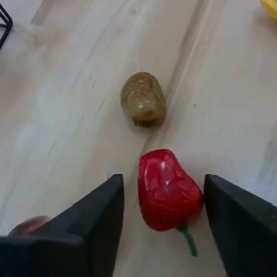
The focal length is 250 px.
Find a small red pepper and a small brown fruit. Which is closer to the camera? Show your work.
Small red pepper: at (168, 195), depth ≈ 9.8 cm
Small brown fruit: at (143, 98), depth ≈ 12.1 cm
Depths: 9.8 < 12.1
Closer: small red pepper
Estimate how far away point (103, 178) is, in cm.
13.3
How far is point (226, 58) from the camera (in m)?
0.134
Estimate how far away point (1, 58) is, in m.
0.178
